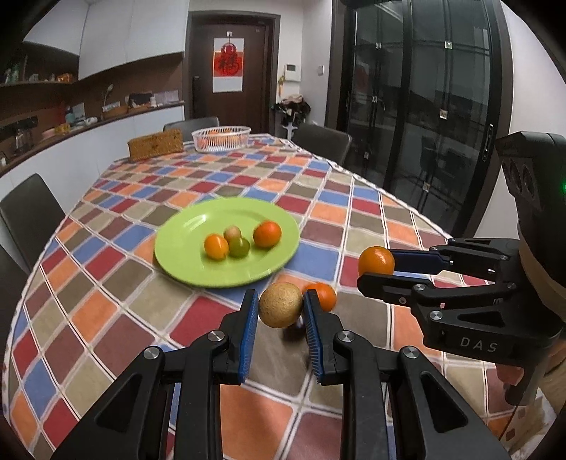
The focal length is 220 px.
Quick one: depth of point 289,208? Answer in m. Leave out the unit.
0.425

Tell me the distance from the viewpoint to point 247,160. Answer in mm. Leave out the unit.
696

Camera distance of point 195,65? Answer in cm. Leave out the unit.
159.8

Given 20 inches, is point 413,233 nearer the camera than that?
yep

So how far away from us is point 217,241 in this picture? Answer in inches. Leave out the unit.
11.0

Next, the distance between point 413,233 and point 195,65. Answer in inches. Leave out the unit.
97.6

